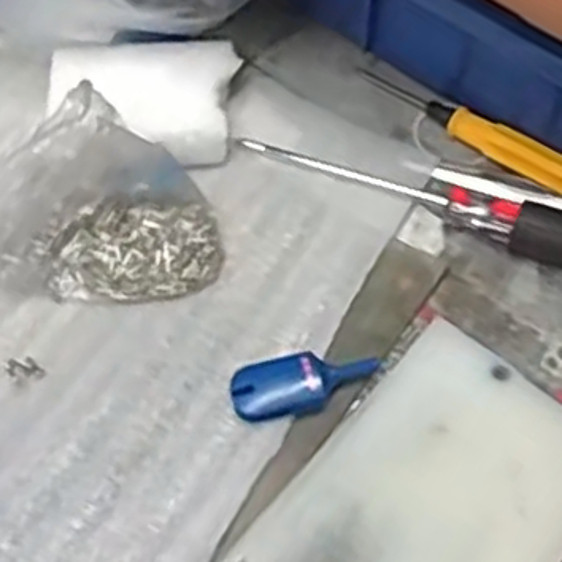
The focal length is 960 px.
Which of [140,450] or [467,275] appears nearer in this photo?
[140,450]

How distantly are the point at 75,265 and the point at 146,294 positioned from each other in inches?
1.27

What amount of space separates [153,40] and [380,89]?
0.368 feet

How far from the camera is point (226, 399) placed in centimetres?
37.7

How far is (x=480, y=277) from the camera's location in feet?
1.36

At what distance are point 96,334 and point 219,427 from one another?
0.07 meters

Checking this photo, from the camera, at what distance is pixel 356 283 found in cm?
40.5

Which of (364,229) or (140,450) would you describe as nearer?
(140,450)

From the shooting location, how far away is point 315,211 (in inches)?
16.60

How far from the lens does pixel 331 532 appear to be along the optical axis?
13.56 inches

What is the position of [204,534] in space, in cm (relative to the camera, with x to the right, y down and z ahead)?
(-2.8, 9.1, 34.5)

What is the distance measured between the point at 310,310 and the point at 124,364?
0.08 meters

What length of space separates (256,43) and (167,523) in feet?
0.81

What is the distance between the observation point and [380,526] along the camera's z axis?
34.8cm

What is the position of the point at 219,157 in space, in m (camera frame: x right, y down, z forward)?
(-0.027, -0.055, 0.425)

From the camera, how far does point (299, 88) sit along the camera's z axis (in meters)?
0.47

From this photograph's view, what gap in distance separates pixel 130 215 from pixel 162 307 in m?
0.04

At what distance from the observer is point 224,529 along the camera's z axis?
0.34m

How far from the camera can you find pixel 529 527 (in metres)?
0.35

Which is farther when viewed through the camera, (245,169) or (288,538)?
(245,169)

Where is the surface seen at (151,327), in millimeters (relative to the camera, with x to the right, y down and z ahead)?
(-53, 19, 393)
